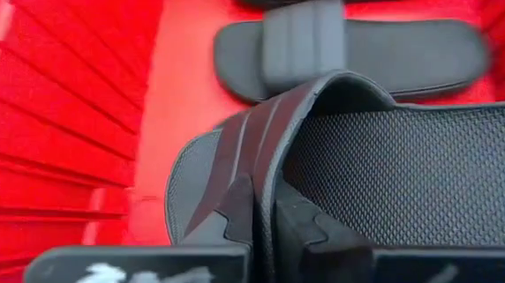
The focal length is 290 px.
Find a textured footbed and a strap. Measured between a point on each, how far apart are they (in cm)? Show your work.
Textured footbed: at (424, 57), depth ≈ 30.4 cm
Strap: at (304, 26), depth ≈ 31.0 cm
Offset across the image ≈ 13.3 cm
Depth offset = 31.0 − 30.4 = 0.6 cm
Distance = √(offset across the image² + depth offset²) = √(13.3² + 0.6²) = 13.3 cm
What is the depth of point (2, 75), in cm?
17.4
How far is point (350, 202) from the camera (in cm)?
13.1
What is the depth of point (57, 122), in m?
0.220
